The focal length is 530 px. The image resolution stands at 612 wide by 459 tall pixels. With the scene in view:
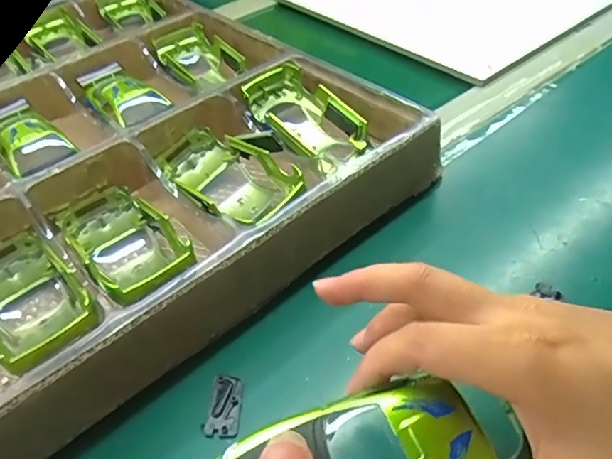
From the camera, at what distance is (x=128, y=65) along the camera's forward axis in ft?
1.590

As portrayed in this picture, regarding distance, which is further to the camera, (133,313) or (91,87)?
(91,87)

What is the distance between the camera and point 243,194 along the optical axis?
1.251 feet

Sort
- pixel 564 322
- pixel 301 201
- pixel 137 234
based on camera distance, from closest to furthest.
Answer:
pixel 564 322
pixel 301 201
pixel 137 234

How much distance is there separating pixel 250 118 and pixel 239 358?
0.621 ft

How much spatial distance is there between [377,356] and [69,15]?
1.770 feet

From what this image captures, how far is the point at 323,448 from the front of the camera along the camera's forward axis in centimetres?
17.6

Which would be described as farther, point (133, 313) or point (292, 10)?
point (292, 10)

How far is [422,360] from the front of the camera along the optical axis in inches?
7.32

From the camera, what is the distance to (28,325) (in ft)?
1.038

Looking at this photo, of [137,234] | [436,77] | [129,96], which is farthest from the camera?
[436,77]

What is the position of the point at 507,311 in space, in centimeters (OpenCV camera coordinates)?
(7.3, 3.0, 19.1)

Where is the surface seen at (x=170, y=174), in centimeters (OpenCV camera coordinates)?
(-10.3, -4.2, 40.2)

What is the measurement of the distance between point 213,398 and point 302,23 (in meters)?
0.468

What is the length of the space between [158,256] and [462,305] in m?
0.215

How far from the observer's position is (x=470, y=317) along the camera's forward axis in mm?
194

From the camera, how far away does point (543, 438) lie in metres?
0.174

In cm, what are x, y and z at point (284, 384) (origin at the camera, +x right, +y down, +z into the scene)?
(-1.2, 8.4, 28.7)

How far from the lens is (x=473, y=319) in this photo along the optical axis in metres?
0.193

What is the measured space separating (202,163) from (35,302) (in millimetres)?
151

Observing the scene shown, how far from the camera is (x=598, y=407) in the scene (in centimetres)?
16.8

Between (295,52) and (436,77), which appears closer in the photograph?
(295,52)

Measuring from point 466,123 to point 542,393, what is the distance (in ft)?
1.049
